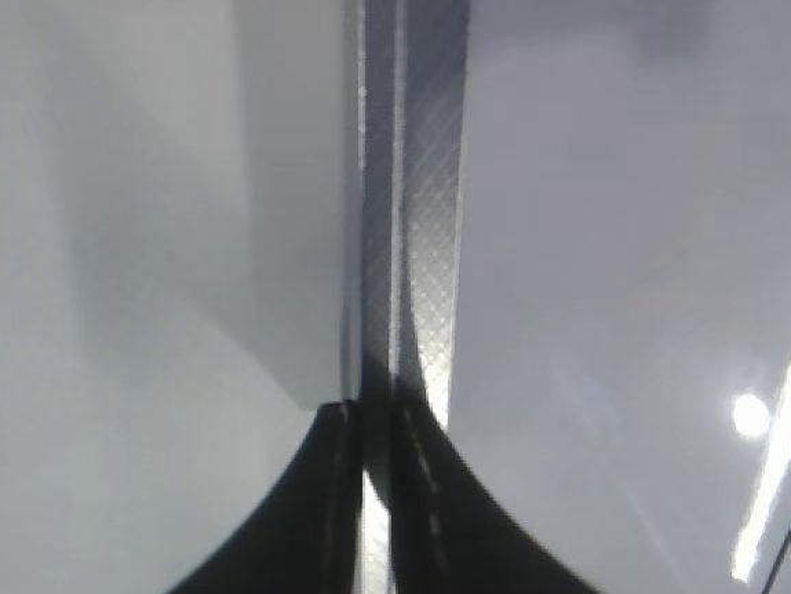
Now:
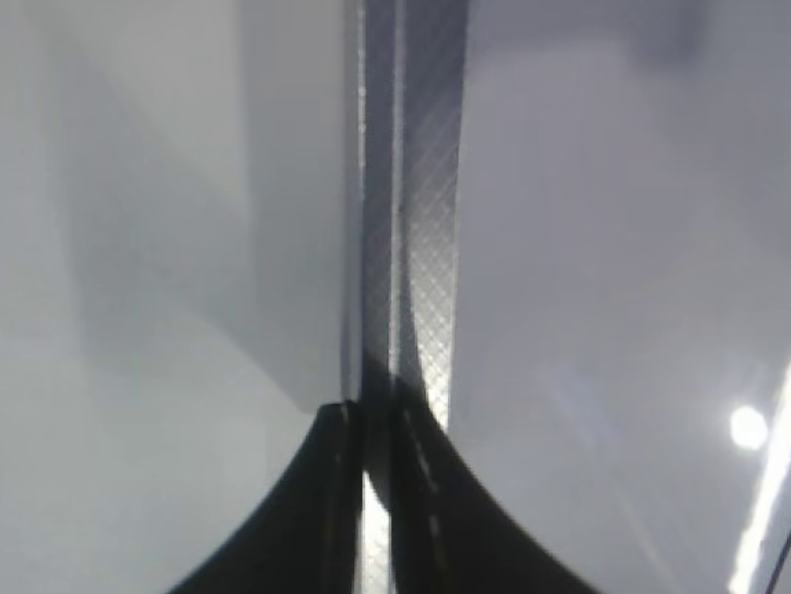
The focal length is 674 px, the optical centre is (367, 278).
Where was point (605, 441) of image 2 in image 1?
[610, 418]
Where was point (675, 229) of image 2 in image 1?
[684, 200]
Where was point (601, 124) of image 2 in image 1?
[608, 91]
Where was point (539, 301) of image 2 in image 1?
[544, 274]
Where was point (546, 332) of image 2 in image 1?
[550, 307]
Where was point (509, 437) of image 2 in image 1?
[512, 413]
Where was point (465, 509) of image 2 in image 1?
on the gripper
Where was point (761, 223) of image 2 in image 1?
[771, 194]
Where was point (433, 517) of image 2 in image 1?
on the gripper
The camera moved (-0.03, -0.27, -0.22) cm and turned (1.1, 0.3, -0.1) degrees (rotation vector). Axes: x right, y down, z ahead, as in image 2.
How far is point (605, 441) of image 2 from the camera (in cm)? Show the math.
In image 1: (610, 418)
Lens distortion: small
Corrected for the turn = (610, 418) rotated by (-1.1, -0.3, 0.1) degrees = (607, 432)
Disparity in y = 432 - 441 = -9 px, too small to triangulate
Estimated depth ≈ 14.3 cm
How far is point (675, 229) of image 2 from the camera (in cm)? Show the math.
In image 1: (684, 200)
Lens distortion: small
Corrected for the turn = (684, 200) rotated by (-1.1, -0.3, 0.1) degrees = (679, 214)
Disparity in y = 214 - 229 = -15 px
Pixels from centre = 214 - 278 = -64 px
Depth = (focal length × move down - pixels from centre × move ahead) / disparity = (674 × (-0.27) - (-64) × (-0.22)) / (-15) = (-181.98 - 14.08) / (-15) = -196.06 / (-15) = 13.1 cm
